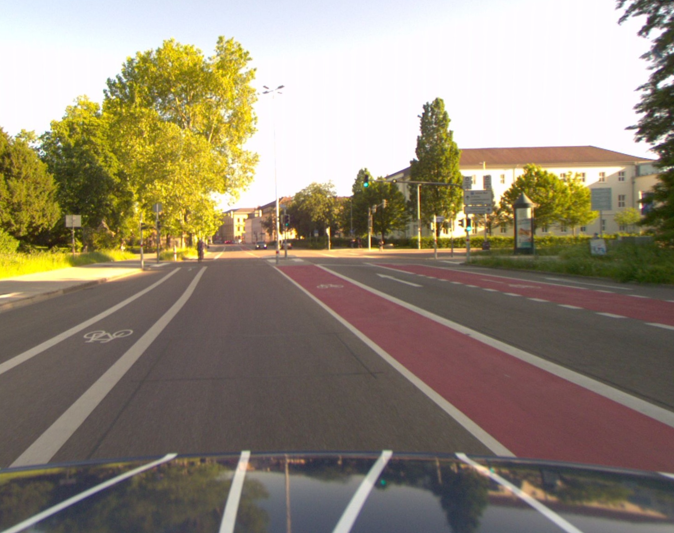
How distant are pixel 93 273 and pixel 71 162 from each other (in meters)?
44.8

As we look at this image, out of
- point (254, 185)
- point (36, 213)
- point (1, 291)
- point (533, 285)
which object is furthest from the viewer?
point (254, 185)

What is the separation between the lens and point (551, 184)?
64167 millimetres

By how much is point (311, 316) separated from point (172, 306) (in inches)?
153

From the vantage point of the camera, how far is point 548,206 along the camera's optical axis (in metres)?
63.7

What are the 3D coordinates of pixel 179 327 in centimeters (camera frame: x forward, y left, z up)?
(781, 313, -119)

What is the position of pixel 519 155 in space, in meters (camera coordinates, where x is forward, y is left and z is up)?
(79.99, -29.82, 19.33)

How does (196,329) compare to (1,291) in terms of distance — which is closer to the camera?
(196,329)

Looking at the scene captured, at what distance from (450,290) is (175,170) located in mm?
34957

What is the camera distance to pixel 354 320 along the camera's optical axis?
28.2ft

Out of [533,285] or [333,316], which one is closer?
[333,316]

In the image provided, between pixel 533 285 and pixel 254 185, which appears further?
pixel 254 185

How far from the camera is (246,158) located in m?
53.9

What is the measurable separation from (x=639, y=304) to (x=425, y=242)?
48.6 m

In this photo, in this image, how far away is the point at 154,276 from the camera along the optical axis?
18984mm

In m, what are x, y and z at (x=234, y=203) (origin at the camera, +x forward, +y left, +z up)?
(58.43, 15.23, 9.14)

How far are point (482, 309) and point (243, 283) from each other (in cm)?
837

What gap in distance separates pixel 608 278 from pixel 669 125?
1231 centimetres

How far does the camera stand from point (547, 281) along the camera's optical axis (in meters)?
18.0

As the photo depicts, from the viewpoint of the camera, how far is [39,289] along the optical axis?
12.9 meters

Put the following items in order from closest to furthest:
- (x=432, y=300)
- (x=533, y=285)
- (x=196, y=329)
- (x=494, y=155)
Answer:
1. (x=196, y=329)
2. (x=432, y=300)
3. (x=533, y=285)
4. (x=494, y=155)

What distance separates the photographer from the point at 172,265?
87.3 ft

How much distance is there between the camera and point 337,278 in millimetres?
16486
